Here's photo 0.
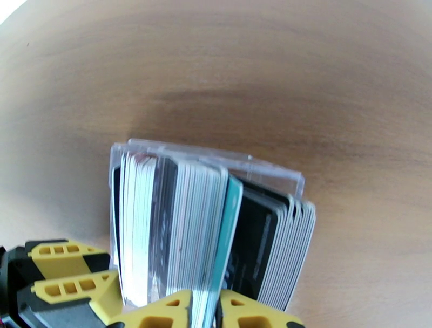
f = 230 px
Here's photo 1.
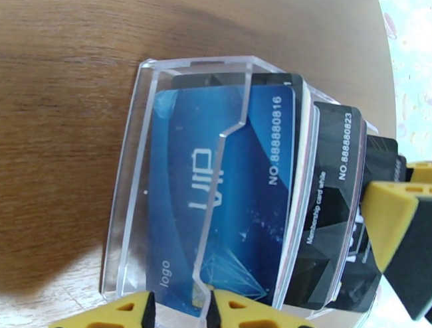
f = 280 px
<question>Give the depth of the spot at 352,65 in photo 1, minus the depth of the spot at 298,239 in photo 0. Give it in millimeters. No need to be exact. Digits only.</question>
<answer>175</answer>
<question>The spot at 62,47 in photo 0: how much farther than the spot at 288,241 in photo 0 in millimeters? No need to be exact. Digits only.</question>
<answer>89</answer>
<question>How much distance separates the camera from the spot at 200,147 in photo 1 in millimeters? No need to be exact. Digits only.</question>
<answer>90</answer>
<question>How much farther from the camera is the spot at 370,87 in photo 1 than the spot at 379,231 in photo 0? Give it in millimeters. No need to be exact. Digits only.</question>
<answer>159</answer>
